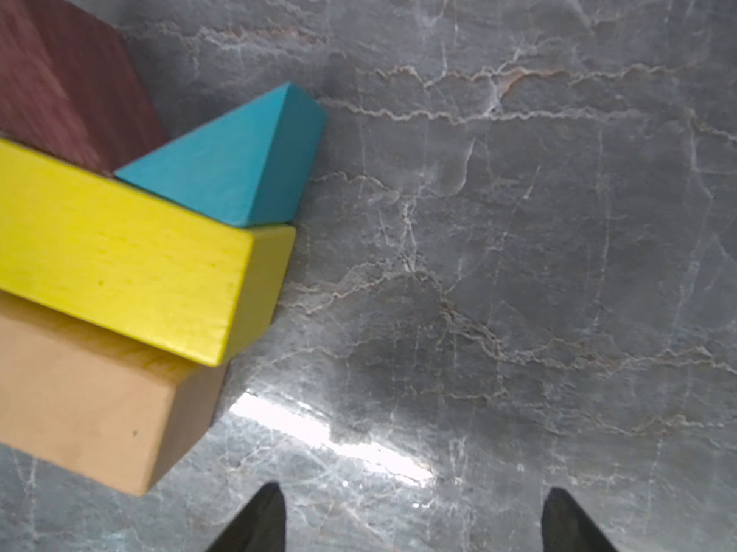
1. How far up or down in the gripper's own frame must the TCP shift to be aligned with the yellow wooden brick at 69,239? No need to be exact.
Go 0.06m up.
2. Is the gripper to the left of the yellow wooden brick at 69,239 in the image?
no
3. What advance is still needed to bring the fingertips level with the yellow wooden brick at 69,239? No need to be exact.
Still 0.02m.
